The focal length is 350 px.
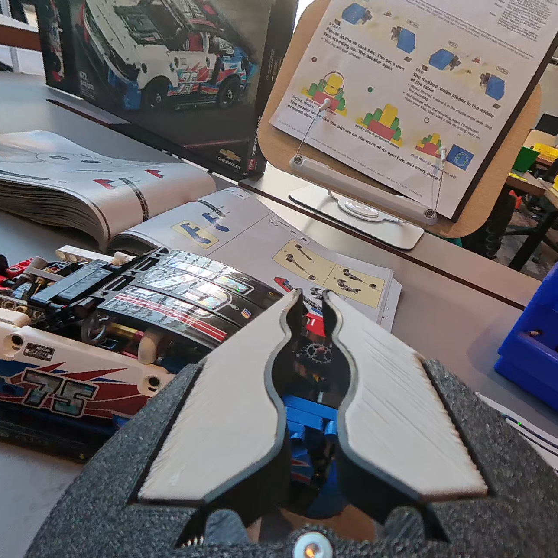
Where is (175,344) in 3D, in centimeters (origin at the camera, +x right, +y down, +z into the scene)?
(-5.3, 3.7, 18.6)

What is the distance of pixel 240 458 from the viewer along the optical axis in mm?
66

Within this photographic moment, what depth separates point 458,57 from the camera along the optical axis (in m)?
0.488

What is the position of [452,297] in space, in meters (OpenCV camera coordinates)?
(0.230, 0.028, 0.437)

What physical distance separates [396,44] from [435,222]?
0.241m

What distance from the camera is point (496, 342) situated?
36.5 cm

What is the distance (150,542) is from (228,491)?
14mm

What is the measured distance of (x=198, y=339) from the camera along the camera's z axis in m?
0.164

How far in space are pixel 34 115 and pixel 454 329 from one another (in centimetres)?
67.6

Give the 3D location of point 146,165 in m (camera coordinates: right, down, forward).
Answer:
(-0.149, -0.123, 0.449)

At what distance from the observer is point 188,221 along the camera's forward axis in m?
0.361

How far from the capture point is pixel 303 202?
0.593m

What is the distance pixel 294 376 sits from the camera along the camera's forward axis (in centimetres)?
17.8

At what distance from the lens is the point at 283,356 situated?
0.098 meters

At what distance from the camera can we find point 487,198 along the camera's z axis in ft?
1.530

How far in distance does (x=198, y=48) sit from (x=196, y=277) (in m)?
0.532
